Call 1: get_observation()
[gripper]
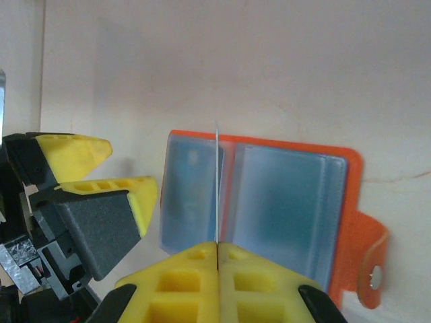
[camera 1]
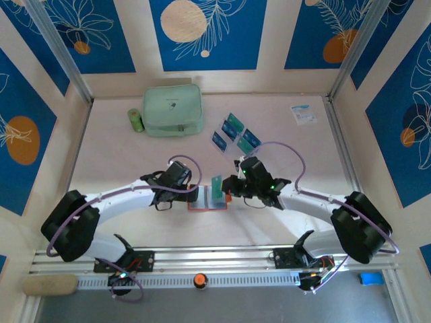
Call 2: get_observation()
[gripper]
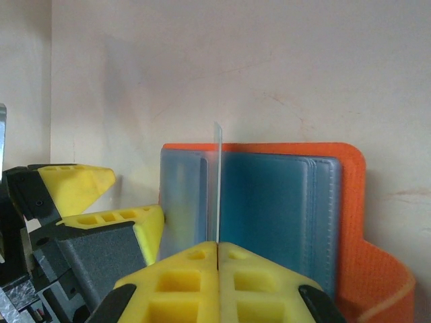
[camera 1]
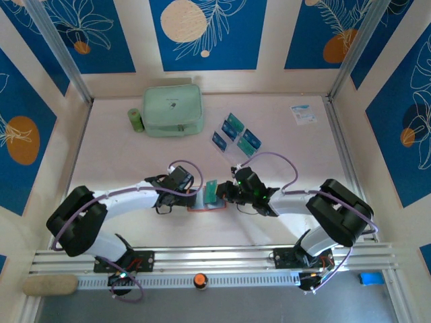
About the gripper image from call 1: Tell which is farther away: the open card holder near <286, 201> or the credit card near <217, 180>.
credit card

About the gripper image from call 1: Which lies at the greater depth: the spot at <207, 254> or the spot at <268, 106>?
spot at <268, 106>

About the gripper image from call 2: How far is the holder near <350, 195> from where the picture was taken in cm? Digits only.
9.2

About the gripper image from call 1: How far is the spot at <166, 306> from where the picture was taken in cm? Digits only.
6.0

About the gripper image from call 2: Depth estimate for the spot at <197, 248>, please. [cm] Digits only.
8.4

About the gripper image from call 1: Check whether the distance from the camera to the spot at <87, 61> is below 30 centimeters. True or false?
false

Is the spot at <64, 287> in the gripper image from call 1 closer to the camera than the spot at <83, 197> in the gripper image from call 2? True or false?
true

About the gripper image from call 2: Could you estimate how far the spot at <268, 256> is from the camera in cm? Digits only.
11.4

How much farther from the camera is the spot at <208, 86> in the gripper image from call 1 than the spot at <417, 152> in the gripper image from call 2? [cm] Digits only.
12.1

